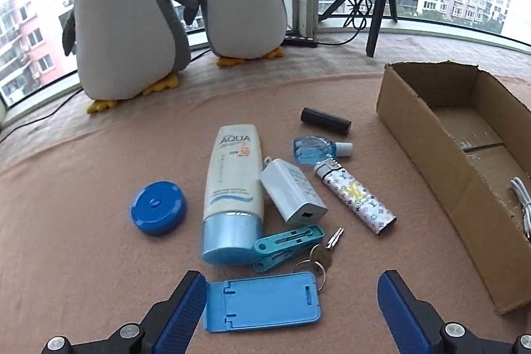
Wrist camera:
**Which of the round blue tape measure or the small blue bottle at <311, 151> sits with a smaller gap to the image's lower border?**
the round blue tape measure

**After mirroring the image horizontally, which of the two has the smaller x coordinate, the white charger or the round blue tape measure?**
the white charger

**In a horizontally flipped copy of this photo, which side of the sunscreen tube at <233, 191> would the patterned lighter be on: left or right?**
left

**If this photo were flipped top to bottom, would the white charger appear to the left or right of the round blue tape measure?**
right

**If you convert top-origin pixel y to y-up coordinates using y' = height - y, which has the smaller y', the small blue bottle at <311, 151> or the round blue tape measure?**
the round blue tape measure

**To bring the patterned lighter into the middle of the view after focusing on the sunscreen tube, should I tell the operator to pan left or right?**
right

